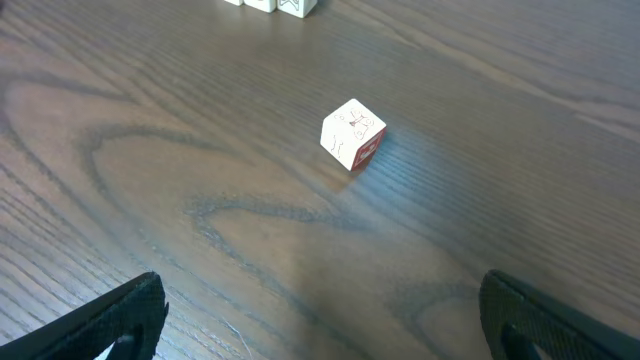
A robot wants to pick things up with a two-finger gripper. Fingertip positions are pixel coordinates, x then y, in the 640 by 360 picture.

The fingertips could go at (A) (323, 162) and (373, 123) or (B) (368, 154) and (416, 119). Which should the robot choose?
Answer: A

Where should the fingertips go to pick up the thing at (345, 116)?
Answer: [[310, 110], [387, 182]]

